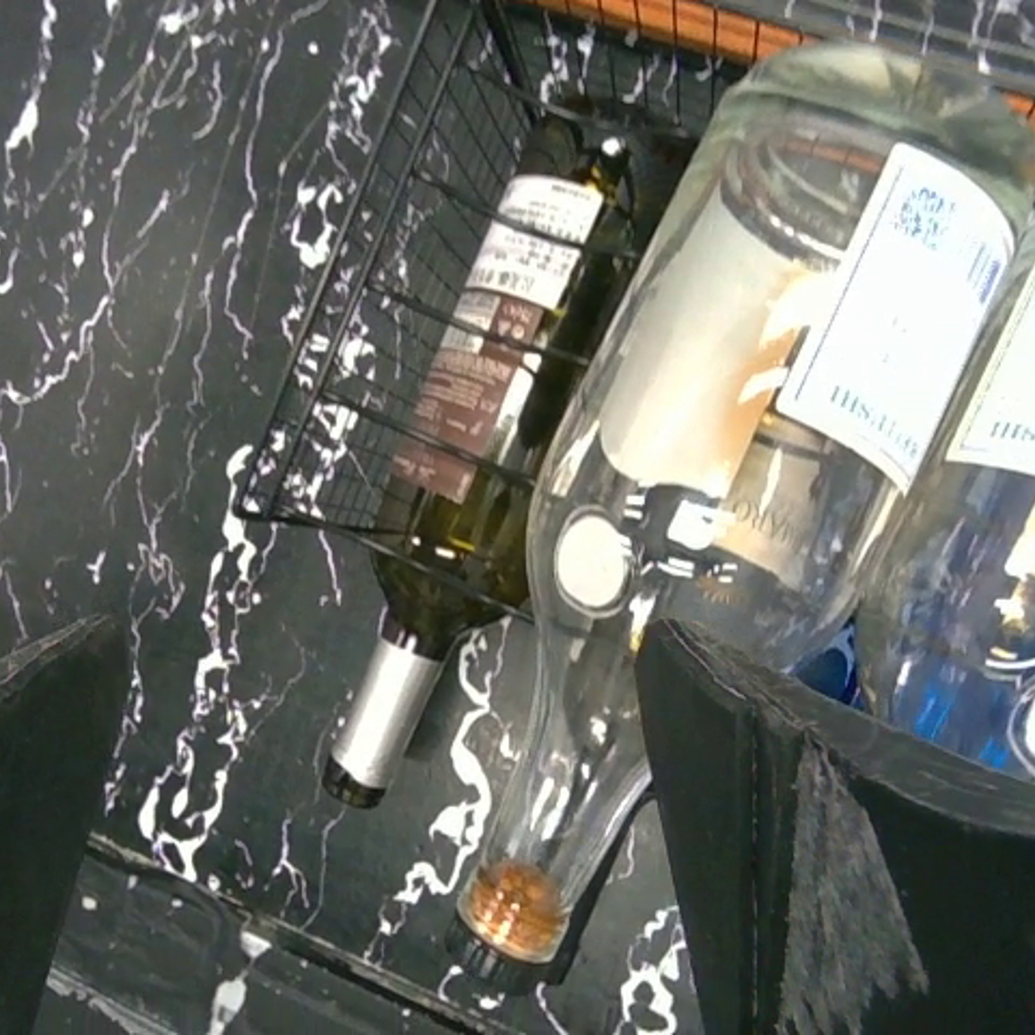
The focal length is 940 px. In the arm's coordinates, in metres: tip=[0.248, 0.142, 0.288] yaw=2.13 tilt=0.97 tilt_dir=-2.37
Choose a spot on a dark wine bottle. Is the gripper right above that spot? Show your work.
Dark wine bottle: pixel (488, 367)
Spot straight below the gripper: (523, 615)
Gap right in the picture ≈ -0.027 m
Gap up in the picture ≈ 0.090 m
Picture right, in the arm's axes = (cos(yaw), sin(yaw)) = (cos(2.13), sin(2.13)) = (-0.531, 0.848)
Picture up, in the arm's axes = (-sin(yaw), cos(yaw)) = (-0.848, -0.531)
Move = gap right * picture right + gap up * picture up = -0.027 * (-0.531, 0.848) + 0.090 * (-0.848, -0.531) = (-0.062, -0.071) m
Target = tip + move = (0.248, 0.142) + (-0.062, -0.071) = (0.186, 0.071) m
Distance to move = sqrt((-0.062)^2 + (-0.071)^2) = 0.094 m
Lined up (within 0.02 m)? 0.094 >= 0.02, so no
